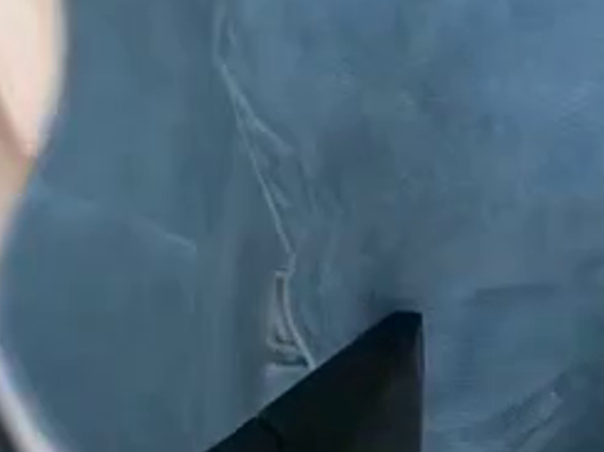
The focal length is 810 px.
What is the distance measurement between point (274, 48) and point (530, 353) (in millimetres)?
81

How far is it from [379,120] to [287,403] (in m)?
0.087

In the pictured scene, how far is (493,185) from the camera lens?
142 mm

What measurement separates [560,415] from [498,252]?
3.1 cm

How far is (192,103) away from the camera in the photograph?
21.7 centimetres

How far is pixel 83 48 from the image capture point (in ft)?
0.766

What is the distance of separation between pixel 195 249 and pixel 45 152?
55mm

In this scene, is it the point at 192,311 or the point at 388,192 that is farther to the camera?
the point at 192,311

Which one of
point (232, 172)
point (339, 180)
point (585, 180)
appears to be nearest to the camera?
point (585, 180)

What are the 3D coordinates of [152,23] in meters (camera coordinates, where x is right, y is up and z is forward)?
(-0.037, 0.052, 0.219)

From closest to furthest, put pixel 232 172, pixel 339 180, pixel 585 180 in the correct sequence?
pixel 585 180, pixel 339 180, pixel 232 172

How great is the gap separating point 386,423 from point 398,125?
82 mm

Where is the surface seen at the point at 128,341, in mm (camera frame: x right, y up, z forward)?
(-47, -32, 244)

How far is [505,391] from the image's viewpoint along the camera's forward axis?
0.453ft

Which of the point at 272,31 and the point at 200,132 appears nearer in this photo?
the point at 272,31

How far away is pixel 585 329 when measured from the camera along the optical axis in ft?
0.443

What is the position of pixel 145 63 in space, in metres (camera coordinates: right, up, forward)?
(-0.039, 0.043, 0.224)

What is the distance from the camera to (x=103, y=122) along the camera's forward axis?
237 mm

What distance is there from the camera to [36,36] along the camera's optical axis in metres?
0.278

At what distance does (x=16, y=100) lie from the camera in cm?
29.4

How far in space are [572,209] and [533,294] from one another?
1.7 cm

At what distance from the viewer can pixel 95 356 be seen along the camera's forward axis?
249 mm

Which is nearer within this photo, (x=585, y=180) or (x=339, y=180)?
(x=585, y=180)
